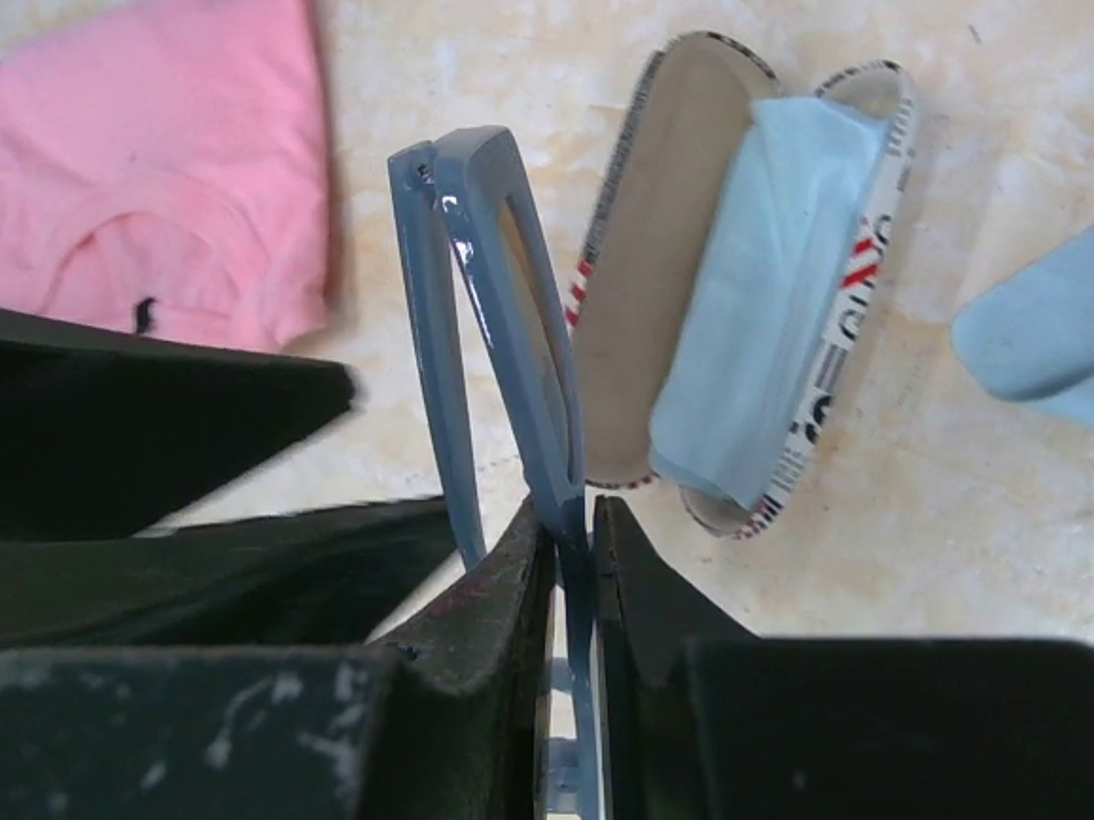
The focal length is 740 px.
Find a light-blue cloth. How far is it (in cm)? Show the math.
Location: (776, 254)
Edge pixels: (702, 490), (823, 101)
Size in pixels = √((823 - 702)² + (490 - 101)²) = 407 px
Actual size ≈ 13.5 cm
Depth = focal length · actual size / size in pixels = 740 · 13.5 / 407 = 24.5 cm
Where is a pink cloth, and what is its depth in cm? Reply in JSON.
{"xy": [161, 144], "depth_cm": 36.6}
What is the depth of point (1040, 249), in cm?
24.6
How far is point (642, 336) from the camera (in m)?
0.269
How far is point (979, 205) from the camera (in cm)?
25.3
